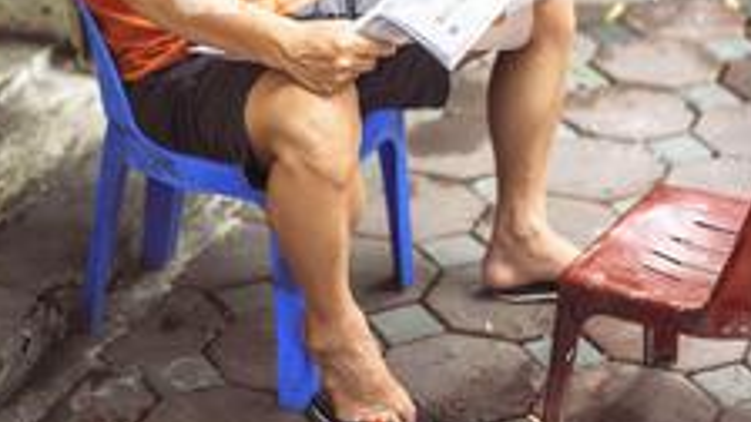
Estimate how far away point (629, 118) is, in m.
5.809
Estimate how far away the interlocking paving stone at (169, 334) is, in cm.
476.6
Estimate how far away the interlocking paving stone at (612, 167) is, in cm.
548.4
